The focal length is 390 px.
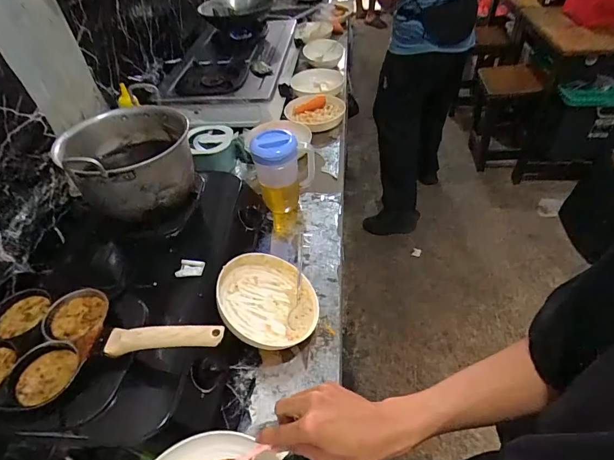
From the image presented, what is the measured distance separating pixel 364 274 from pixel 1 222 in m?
1.319

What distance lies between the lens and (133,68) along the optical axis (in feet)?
3.526

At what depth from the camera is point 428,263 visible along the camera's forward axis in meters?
1.742

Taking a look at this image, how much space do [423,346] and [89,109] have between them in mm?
1342

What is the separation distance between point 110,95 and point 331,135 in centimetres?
58.4

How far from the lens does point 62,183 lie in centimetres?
77.0

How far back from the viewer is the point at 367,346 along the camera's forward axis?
1514 mm

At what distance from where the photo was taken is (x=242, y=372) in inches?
26.10

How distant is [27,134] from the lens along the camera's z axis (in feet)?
2.291

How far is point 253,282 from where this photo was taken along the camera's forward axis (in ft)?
2.410

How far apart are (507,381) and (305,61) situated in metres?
1.294

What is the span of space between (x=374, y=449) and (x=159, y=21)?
1.260 meters

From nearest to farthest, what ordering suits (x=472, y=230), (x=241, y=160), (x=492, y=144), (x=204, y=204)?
(x=204, y=204) → (x=241, y=160) → (x=472, y=230) → (x=492, y=144)

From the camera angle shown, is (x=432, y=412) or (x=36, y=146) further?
(x=36, y=146)

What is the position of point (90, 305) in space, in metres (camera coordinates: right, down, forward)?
(-0.330, 0.115, 0.596)

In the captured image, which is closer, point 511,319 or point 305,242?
point 305,242

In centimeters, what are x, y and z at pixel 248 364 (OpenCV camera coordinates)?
(-10.0, 23.3, 67.2)

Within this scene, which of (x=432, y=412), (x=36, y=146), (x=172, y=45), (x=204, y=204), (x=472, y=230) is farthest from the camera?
(x=472, y=230)

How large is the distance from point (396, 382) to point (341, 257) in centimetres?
81.6

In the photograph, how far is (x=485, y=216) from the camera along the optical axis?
1841 mm

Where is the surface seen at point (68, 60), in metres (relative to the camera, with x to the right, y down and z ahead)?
(-0.511, -0.363, 0.843)

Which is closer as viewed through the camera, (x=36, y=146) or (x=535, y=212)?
(x=36, y=146)

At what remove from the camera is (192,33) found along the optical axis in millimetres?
1345
